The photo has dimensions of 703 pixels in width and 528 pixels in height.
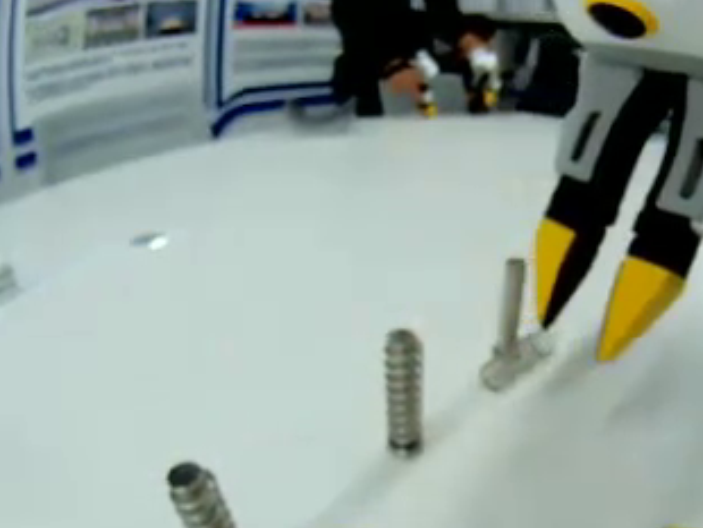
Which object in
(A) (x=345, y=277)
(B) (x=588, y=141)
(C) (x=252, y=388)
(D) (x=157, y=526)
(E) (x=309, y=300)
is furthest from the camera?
(A) (x=345, y=277)

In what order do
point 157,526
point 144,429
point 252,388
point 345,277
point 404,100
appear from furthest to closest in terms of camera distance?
point 404,100 > point 345,277 > point 252,388 > point 144,429 > point 157,526

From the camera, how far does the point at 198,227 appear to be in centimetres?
50.7

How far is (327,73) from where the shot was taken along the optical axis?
2.563m

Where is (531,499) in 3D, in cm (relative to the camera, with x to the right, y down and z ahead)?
(6.8, 9.5, 16.7)

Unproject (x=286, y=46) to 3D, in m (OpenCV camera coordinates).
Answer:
(-0.400, -1.116, 2.336)

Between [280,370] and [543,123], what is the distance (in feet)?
4.622

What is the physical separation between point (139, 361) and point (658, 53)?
31.5cm

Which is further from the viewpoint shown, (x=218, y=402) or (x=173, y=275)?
(x=173, y=275)

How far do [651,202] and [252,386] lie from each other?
0.702 feet

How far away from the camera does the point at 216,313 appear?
329 mm

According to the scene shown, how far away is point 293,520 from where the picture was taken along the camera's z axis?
171mm

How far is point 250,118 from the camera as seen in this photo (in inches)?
92.53

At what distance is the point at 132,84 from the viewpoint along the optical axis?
1878mm

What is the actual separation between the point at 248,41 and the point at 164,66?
0.447 meters

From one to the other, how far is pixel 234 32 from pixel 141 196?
178.0cm

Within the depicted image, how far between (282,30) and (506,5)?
1282mm

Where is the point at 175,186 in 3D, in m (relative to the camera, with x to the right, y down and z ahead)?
(-0.275, -0.118, 0.702)

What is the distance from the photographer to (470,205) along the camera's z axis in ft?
1.784

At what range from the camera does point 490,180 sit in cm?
65.3

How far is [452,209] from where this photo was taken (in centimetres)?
52.2

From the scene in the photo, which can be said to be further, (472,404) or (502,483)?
(472,404)

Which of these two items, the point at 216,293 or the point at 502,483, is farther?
the point at 216,293
